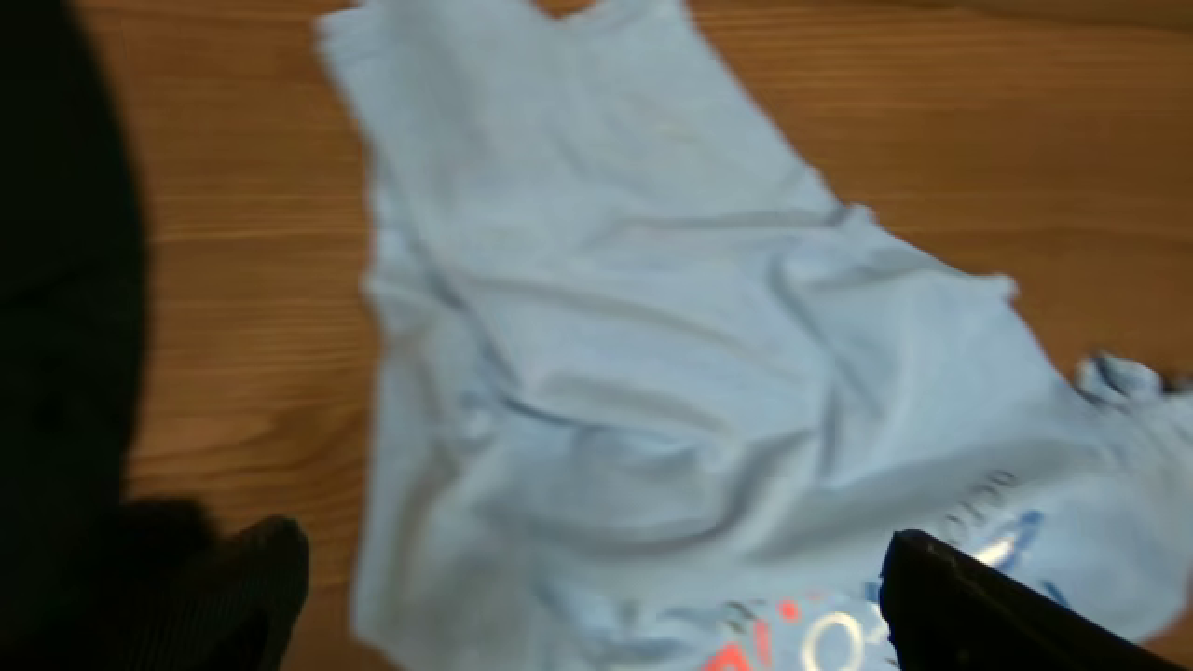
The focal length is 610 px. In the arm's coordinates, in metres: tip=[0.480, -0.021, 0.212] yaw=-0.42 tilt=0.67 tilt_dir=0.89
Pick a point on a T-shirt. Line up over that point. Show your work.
T-shirt: pixel (705, 390)
Where the gripper would land: (508, 482)
Offset right in the image ~ 0.106 m
Offset up in the image ~ 0.050 m
Image right, in the arm's axes = (cos(yaw), sin(yaw)) = (cos(-0.42), sin(-0.42)) = (0.913, -0.408)
Image up, in the arm's axes = (-sin(yaw), cos(yaw)) = (0.408, 0.913)
Move = offset right * image right + offset up * image up = 0.106 * (0.913, -0.408) + 0.050 * (0.408, 0.913) = (0.117, 0.002) m
Goal = tip + move = (0.480, -0.021) + (0.117, 0.002) = (0.597, -0.019) m
Length of the move = sqrt(0.117**2 + 0.002**2) = 0.117 m
Lined up before moving (within 0.02 m)? 0.117 >= 0.02, so no
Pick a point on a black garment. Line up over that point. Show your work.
Black garment: pixel (138, 571)
Where the gripper would land: (508, 482)
Offset right in the image ~ -0.152 m
Offset up in the image ~ -0.036 m
Image right, in the arm's axes = (cos(yaw), sin(yaw)) = (cos(-0.42), sin(-0.42)) = (0.913, -0.408)
Image up, in the arm's axes = (-sin(yaw), cos(yaw)) = (0.408, 0.913)
Move = offset right * image right + offset up * image up = -0.152 * (0.913, -0.408) + (-0.036) * (0.408, 0.913) = (-0.153, 0.029) m
Goal = tip + move = (0.480, -0.021) + (-0.153, 0.029) = (0.327, 0.008) m
Length of the move = sqrt((-0.153)**2 + 0.029**2) = 0.156 m
Lined up before moving (within 0.02 m)? 0.156 >= 0.02, so no
